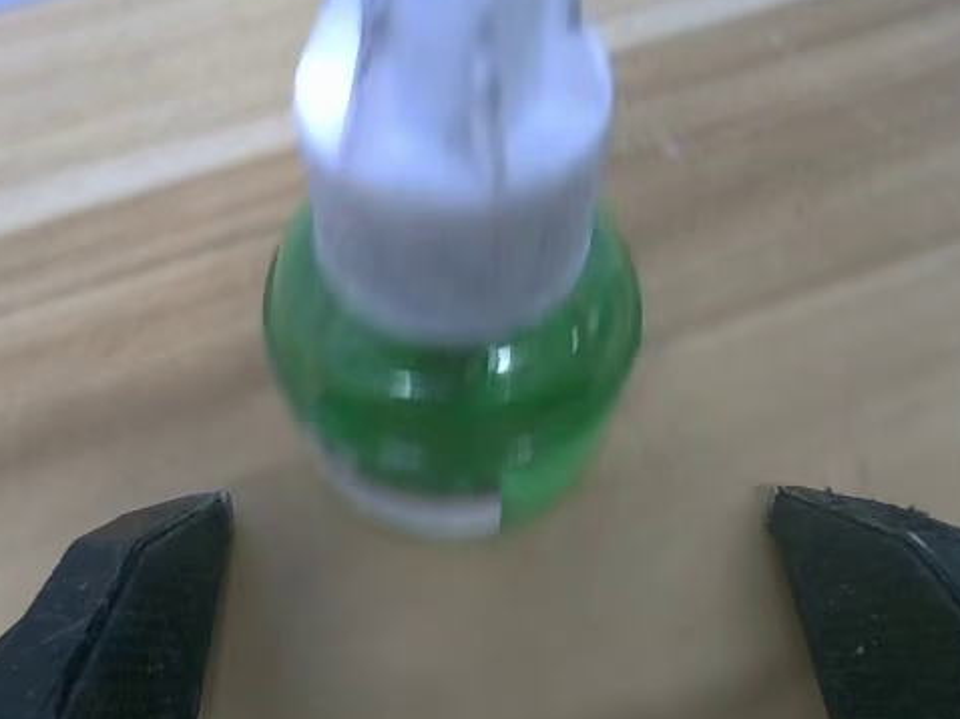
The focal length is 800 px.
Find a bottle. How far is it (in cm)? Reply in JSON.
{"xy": [452, 304], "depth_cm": 6.3}
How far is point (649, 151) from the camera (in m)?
0.132
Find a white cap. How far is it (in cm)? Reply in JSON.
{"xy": [426, 103], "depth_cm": 5.1}
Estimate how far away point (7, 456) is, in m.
0.112
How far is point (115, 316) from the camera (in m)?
0.121
